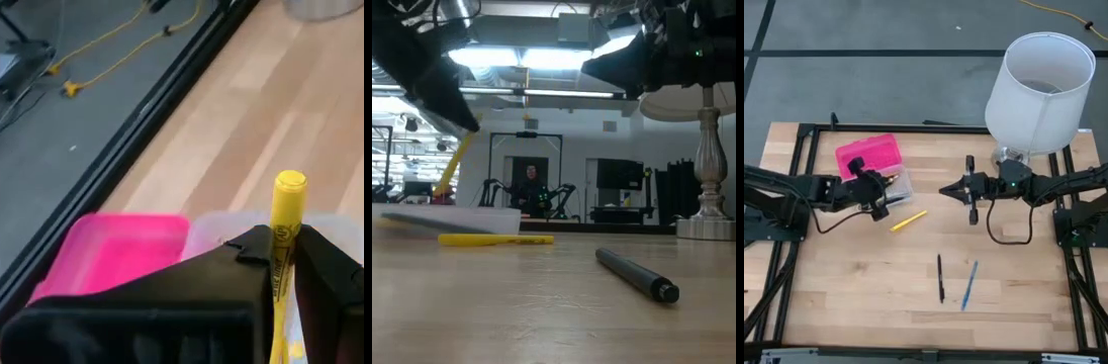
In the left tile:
Operator: The spot at (170, 24) closer than the yellow pen @ (287, 206)?
A) No
B) Yes
Robot: A) No
Operator: the spot at (19, 91) vs the spot at (298, 82), which is further away
A) the spot at (298, 82)
B) the spot at (19, 91)
Robot: B) the spot at (19, 91)
Operator: Q: distance between the yellow pen @ (287, 206) and the spot at (45, 121)?
A) 1.45 meters
B) 0.79 meters
C) 2.66 meters
D) 4.90 meters
Robot: C) 2.66 meters
Operator: Is the spot at (239, 137) less than 0.1 meters out from the lens?
A) Yes
B) No
Robot: B) No
Operator: How much further from the lens than the spot at (33, 278) is the spot at (63, 72)?
A) 4.46 meters
B) 2.50 meters
C) 7.97 meters
Robot: B) 2.50 meters
Operator: What distance is the spot at (45, 121) from the camera at?
A) 0.67 meters
B) 4.91 meters
C) 2.52 meters
D) 1.30 meters
Robot: C) 2.52 meters
Operator: Give an estimate of the distance between the spot at (298, 82) and the spot at (33, 278).
A) 0.03 meters
B) 0.35 meters
C) 0.16 meters
D) 0.07 meters
Robot: B) 0.35 meters
Operator: Any idea how far the spot at (19, 91) is from the spot at (170, 24)?
A) 0.84 meters
B) 1.38 meters
C) 0.52 meters
D) 2.26 meters
Robot: B) 1.38 meters
